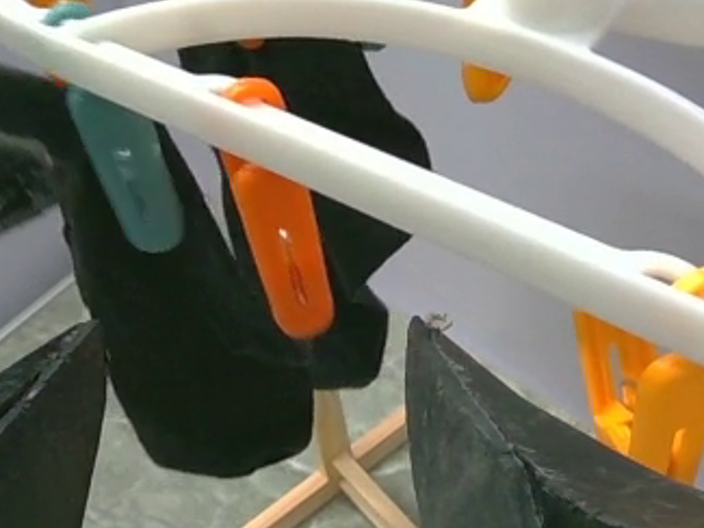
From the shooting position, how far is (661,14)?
18.0cm

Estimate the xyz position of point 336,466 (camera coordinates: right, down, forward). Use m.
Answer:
(-0.011, 0.138, 0.586)

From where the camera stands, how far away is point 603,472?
86 millimetres

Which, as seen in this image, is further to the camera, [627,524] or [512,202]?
[512,202]

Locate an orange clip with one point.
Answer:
[287, 232]

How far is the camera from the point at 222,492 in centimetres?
62.9

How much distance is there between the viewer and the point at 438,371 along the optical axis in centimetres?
12.1

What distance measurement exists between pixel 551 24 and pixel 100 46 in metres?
0.090

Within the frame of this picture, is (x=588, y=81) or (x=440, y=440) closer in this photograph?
(x=440, y=440)

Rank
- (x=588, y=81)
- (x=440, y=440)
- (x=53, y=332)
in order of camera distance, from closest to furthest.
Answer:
(x=440, y=440) → (x=588, y=81) → (x=53, y=332)

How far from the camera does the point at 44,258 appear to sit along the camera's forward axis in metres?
0.790

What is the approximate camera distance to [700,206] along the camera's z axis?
18.48 inches

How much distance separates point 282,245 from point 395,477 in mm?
461

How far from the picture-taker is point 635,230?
51.3cm

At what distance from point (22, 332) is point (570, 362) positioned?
47.7 cm

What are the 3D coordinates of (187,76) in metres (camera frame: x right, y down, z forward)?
(-0.032, -0.036, 0.162)

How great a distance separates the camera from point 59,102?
22.0 cm
